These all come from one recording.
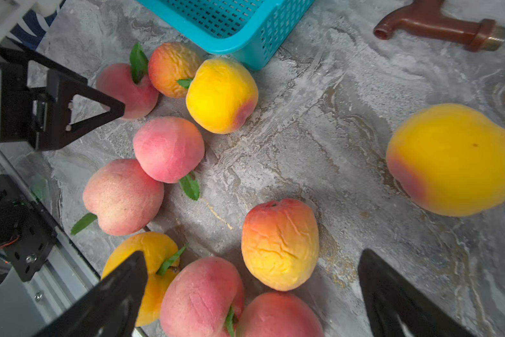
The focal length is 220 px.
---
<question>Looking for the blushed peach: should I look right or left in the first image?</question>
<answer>left</answer>
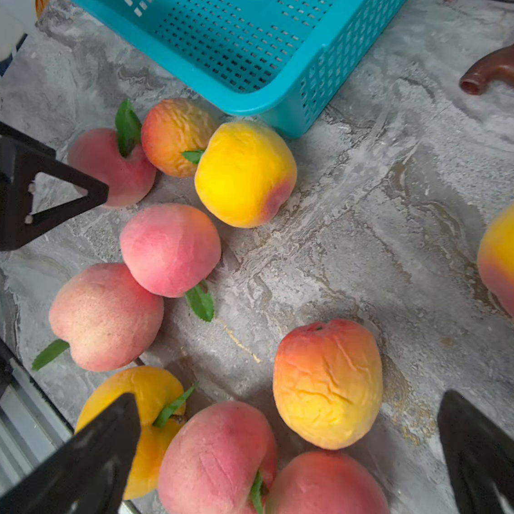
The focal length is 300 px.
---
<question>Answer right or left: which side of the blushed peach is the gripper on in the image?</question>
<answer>right</answer>
